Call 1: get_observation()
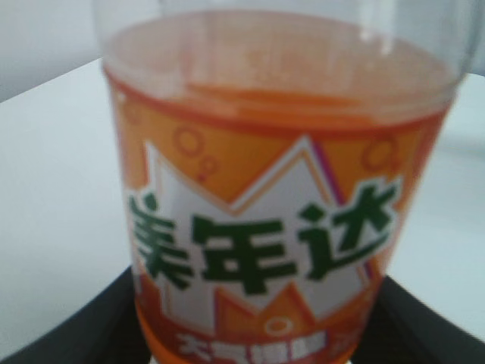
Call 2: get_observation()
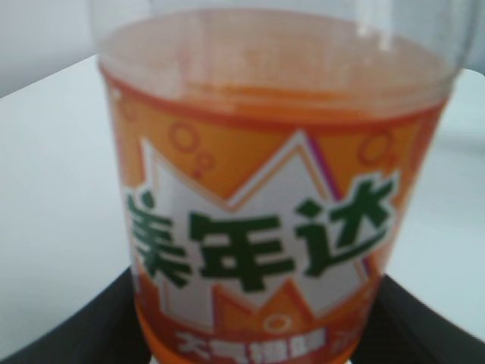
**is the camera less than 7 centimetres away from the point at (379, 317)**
Nope.

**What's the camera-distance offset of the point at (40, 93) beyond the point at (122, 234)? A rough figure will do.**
15 centimetres.

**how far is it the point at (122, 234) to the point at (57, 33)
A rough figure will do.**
33 centimetres.

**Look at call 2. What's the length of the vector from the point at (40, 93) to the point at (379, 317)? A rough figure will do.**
39 centimetres.

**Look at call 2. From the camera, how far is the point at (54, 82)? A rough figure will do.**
41 centimetres.

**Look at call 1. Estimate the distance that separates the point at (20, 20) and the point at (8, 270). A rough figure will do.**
33 centimetres.

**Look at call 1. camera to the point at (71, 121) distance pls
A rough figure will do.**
34 centimetres.

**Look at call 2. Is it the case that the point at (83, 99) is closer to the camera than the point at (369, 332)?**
Nope.

